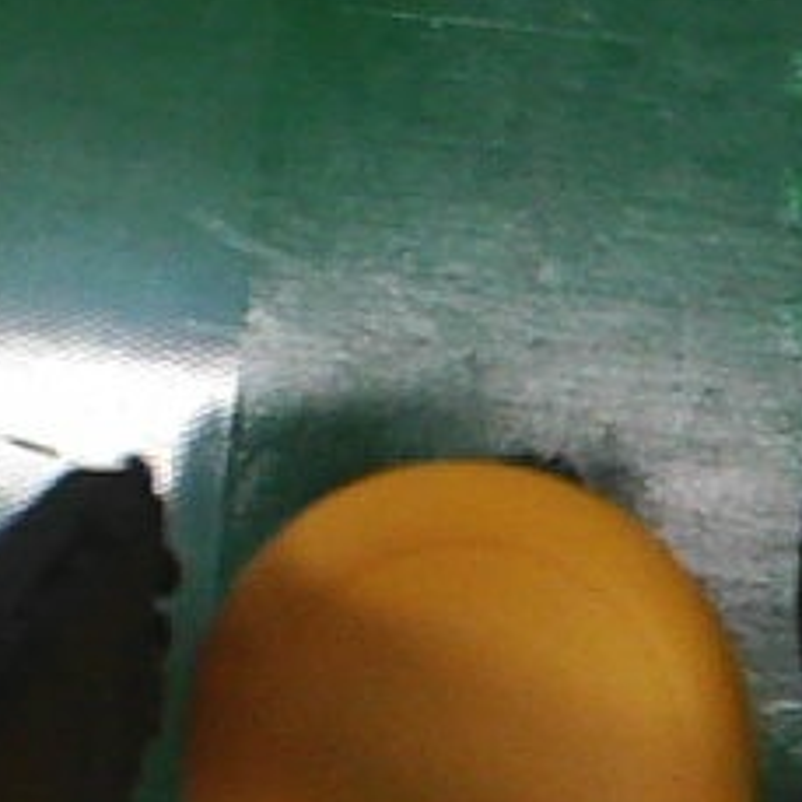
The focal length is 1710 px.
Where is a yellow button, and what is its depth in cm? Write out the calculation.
Location: (471, 761)
Edges: (191, 731), (753, 775)
Size in pixels = sqrt((753 - 191)^2 + (775 - 731)^2) = 564 px
Actual size: about 4.5 cm
Depth = focal length * actual size / size in pixels = 1710 * 4.5 / 564 = 13.6 cm
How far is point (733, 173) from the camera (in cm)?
19.9
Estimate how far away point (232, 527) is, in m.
0.189
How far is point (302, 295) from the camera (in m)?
0.194
